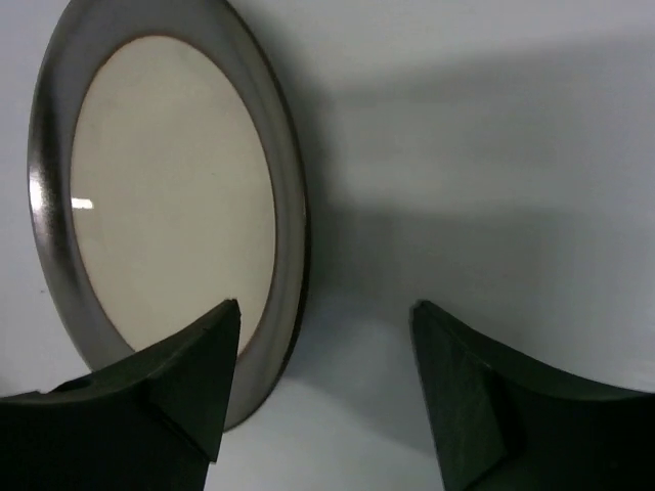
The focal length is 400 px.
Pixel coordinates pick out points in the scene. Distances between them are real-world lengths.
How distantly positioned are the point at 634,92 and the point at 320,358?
145 millimetres

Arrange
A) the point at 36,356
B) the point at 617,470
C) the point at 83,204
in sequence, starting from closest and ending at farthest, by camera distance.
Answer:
1. the point at 617,470
2. the point at 83,204
3. the point at 36,356

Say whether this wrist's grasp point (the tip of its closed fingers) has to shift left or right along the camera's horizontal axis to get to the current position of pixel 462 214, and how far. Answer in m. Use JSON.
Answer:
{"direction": "right", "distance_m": 0.046}

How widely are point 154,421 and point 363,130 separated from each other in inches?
4.70

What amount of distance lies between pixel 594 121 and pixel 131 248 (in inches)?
9.51

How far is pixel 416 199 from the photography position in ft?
0.473

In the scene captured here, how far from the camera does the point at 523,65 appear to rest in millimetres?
119

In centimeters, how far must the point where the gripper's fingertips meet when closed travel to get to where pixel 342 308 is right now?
2.2

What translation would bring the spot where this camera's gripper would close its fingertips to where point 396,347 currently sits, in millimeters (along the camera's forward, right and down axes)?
(8, 27, 16)

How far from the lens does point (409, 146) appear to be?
5.63 inches

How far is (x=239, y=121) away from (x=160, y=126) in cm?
6.2

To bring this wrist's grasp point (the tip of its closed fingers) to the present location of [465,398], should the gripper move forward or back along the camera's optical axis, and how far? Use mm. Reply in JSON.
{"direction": "back", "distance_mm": 56}

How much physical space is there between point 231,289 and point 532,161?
14.5 centimetres

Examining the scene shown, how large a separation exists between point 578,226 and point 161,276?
0.686ft

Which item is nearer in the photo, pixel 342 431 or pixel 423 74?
pixel 423 74

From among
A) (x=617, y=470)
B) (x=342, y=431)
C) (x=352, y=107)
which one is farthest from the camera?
(x=342, y=431)

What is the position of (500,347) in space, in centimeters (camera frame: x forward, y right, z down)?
(9.7, 4.0, 2.3)

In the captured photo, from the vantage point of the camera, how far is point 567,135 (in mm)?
115

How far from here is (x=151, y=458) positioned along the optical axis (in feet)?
0.243

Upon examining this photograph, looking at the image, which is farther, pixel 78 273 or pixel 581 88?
pixel 78 273

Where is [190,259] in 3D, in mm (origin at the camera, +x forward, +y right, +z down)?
(216, -77, 5)

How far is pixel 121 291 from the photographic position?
25.7 cm

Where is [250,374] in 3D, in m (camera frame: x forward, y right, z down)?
(0.184, -0.039, 0.057)

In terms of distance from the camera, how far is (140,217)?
0.776 ft

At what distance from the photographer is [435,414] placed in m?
0.120

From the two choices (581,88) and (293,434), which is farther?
(293,434)

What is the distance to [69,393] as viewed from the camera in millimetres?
68
